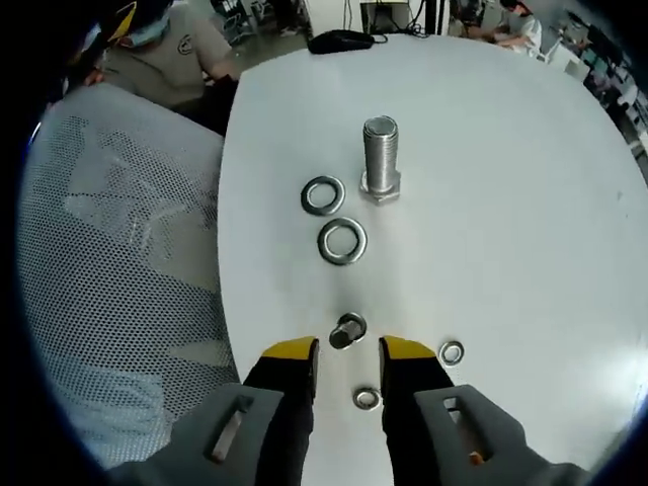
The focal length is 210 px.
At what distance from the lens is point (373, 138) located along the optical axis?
0.338 ft

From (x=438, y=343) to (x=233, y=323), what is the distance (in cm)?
15.9

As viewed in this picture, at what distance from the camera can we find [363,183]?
0.514ft

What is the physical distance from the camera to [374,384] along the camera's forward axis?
0.125 metres

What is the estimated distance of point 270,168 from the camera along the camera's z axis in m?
0.189

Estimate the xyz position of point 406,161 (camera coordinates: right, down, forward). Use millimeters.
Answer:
(57, -70, 169)

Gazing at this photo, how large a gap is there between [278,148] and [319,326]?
0.558 feet

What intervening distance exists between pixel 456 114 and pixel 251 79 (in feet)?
1.069

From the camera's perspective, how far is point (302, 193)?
172 millimetres

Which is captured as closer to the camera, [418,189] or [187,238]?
[418,189]

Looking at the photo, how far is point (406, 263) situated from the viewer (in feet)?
0.479

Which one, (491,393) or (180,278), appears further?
(180,278)

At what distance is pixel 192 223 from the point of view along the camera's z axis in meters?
0.189

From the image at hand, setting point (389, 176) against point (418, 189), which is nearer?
point (389, 176)

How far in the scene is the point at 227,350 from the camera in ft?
0.587

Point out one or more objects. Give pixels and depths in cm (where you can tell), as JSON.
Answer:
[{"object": "white table", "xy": [506, 203], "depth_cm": 14.5}, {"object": "upright threaded stud", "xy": [381, 159], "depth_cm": 11.8}, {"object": "mesh chair", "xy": [111, 263]}, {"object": "small bolt", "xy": [347, 331], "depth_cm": 11.9}]

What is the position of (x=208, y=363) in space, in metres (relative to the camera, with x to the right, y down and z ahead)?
(-0.128, 0.117, 0.153)

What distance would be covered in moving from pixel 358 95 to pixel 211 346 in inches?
12.31
